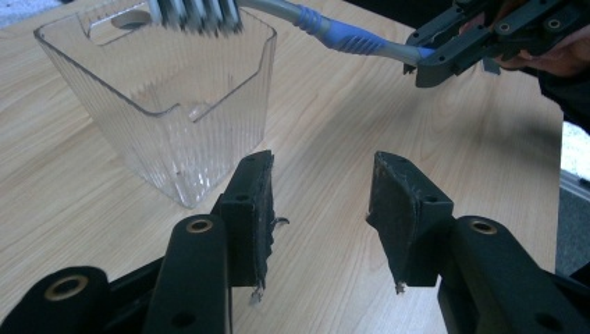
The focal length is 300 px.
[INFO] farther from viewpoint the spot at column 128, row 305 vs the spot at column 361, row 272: the spot at column 361, row 272
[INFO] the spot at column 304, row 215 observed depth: 9.6in
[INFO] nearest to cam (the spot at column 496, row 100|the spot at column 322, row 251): the spot at column 322, row 251
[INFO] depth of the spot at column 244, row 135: 9.7in
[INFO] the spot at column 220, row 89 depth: 11.0in
